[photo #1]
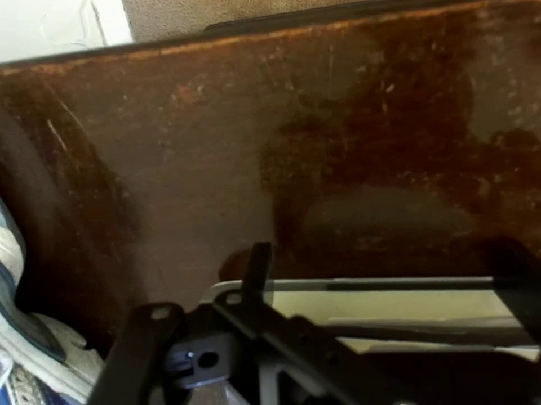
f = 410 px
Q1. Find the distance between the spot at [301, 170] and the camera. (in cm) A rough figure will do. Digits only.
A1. 15

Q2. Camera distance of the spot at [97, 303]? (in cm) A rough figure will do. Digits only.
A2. 21

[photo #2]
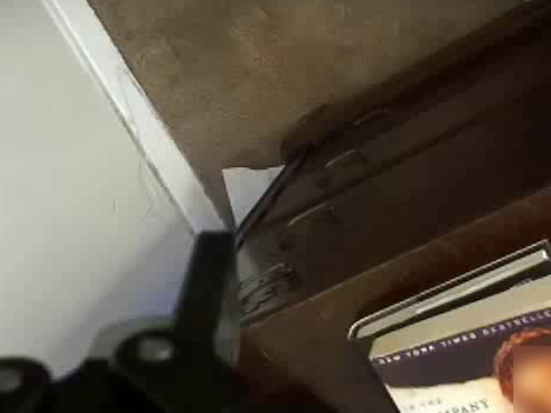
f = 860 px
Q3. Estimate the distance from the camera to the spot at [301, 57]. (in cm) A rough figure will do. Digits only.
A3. 132

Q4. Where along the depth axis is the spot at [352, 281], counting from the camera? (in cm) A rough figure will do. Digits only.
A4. 59

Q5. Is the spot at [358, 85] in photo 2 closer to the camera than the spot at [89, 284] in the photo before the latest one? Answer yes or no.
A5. no

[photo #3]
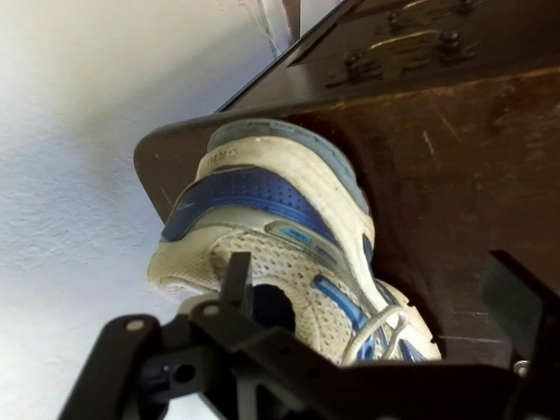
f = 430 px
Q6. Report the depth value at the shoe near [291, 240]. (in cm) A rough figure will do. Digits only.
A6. 18

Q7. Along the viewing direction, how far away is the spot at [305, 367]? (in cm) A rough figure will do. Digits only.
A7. 9

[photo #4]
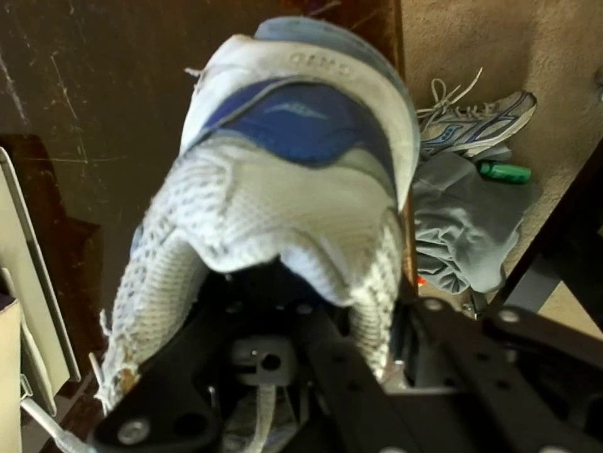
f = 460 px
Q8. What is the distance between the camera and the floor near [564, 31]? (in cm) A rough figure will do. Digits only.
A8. 83

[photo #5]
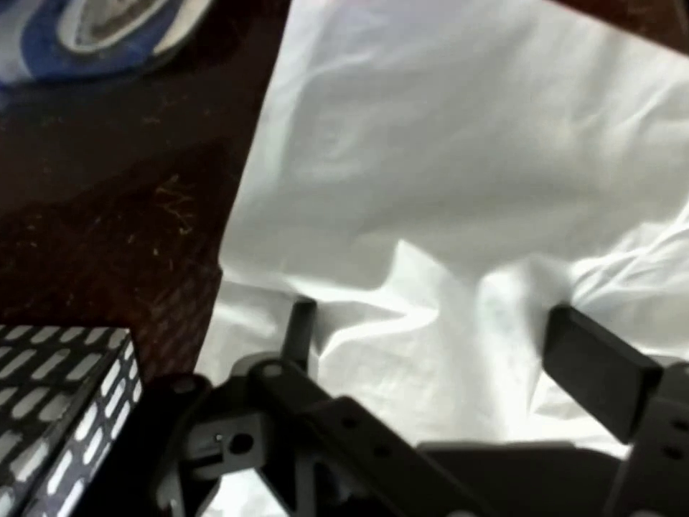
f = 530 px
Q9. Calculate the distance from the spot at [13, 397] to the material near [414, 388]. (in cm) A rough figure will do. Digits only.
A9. 11

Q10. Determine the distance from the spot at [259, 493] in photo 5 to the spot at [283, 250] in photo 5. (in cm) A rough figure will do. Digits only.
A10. 9

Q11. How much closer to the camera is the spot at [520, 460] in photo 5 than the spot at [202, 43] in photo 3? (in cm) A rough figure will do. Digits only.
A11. 59

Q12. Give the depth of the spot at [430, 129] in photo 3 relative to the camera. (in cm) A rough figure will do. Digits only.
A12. 19

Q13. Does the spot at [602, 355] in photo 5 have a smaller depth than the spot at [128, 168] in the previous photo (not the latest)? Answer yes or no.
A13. yes

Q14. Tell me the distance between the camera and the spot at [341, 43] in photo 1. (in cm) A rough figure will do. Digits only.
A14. 13

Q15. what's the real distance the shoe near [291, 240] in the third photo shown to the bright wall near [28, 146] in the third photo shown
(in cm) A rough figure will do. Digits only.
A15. 39

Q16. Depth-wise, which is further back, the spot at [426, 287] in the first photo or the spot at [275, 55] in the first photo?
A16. spot at [426, 287] in the first photo

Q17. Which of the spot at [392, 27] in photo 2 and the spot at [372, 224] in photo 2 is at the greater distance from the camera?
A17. spot at [392, 27] in photo 2

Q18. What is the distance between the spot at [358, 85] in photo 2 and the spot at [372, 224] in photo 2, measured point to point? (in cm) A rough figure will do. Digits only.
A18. 65

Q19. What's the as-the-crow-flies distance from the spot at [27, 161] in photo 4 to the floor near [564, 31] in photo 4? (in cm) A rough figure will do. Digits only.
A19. 91

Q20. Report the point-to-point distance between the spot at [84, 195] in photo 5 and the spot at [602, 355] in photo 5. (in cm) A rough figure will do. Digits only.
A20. 15

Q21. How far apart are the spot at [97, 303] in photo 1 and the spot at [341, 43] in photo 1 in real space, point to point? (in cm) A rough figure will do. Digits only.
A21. 17

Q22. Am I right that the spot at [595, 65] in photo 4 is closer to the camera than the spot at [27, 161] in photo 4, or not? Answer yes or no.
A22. no

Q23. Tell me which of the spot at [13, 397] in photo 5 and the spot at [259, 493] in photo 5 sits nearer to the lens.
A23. spot at [13, 397] in photo 5

